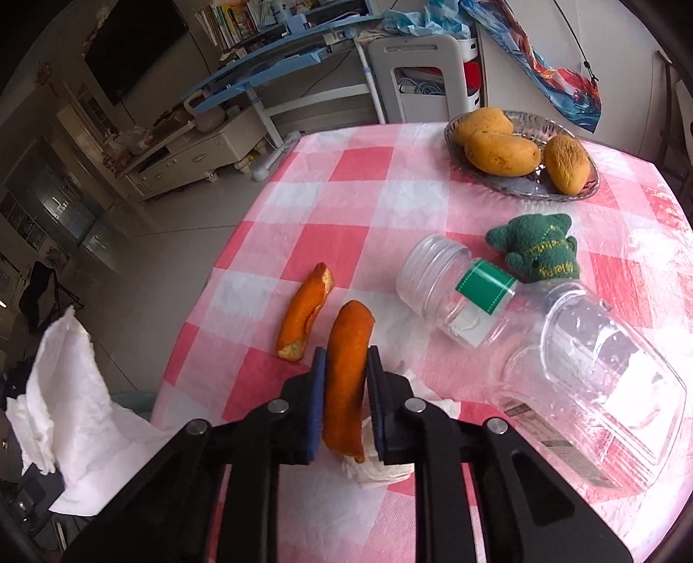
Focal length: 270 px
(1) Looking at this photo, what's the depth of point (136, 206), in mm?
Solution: 1950 millimetres
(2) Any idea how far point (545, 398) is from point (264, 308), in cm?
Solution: 17.1 centimetres
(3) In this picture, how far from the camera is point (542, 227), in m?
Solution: 0.119 metres
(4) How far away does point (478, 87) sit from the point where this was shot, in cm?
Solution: 65.9 centimetres
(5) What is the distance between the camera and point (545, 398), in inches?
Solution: 2.6 inches
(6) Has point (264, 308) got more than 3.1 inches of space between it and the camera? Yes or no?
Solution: yes
